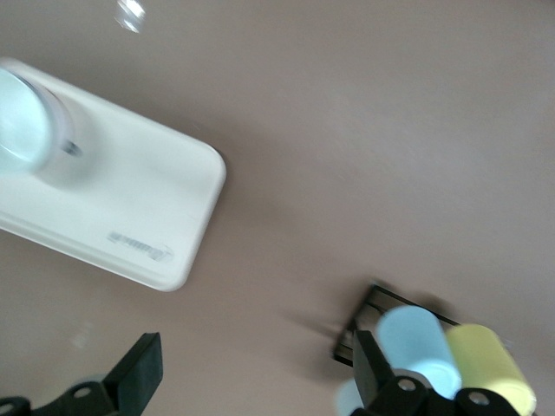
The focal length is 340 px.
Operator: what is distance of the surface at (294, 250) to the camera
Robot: 18.5 inches.
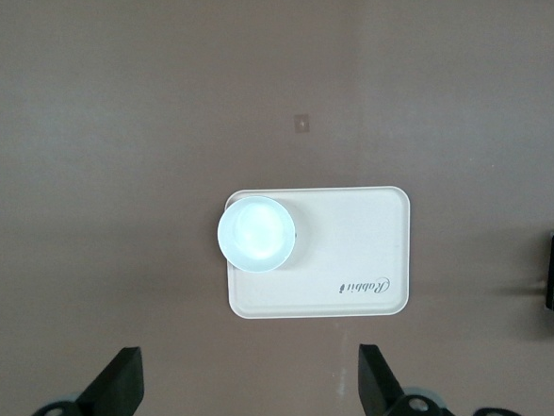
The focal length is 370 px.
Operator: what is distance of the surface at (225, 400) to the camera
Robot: 25.2 inches.
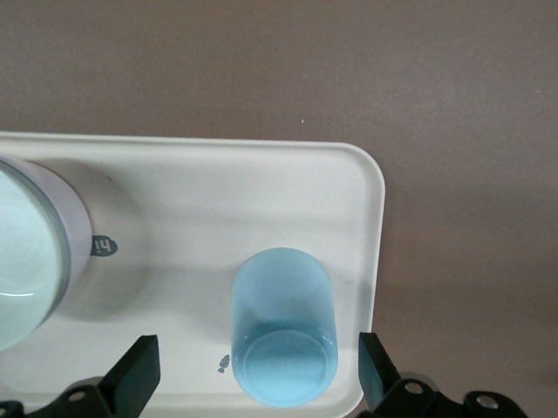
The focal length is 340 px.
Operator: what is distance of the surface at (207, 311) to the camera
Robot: 10.0 inches.
